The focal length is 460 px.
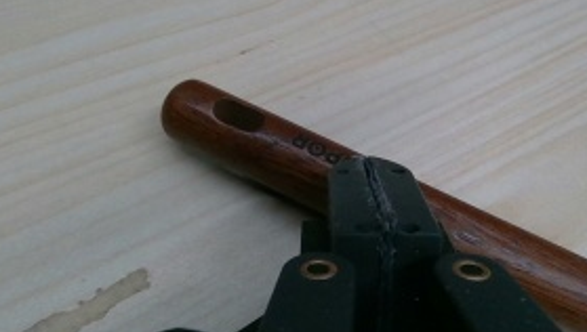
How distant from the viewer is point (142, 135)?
0.14m

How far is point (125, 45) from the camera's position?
165 millimetres

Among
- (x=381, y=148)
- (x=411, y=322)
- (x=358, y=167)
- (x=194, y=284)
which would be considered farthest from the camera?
(x=381, y=148)

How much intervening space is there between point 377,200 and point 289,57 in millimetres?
90

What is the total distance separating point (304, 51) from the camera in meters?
0.16

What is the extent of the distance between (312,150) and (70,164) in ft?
0.26

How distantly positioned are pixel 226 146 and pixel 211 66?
0.197 feet

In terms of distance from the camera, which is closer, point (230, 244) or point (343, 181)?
point (343, 181)

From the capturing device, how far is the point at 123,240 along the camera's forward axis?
0.13m

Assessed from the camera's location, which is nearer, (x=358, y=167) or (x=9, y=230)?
(x=358, y=167)

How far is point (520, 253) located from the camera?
3.70 inches

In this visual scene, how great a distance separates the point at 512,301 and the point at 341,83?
10.6 cm

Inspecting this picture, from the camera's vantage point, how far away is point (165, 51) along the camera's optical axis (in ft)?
0.54

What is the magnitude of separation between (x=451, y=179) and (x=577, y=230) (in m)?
0.04

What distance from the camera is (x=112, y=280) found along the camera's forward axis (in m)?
0.12

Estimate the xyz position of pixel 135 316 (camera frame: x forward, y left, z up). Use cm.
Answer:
(11.8, 4.0, -3.8)

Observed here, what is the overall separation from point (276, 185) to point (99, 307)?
2.19 inches

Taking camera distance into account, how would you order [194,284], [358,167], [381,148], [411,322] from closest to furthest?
1. [411,322]
2. [358,167]
3. [194,284]
4. [381,148]

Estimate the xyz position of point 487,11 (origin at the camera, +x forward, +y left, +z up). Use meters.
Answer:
(0.175, -0.077, 0.061)

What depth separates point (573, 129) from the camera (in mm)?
148

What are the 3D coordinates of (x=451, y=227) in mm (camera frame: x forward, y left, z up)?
(97, -34, -14)

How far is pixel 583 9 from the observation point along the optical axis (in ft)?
0.58
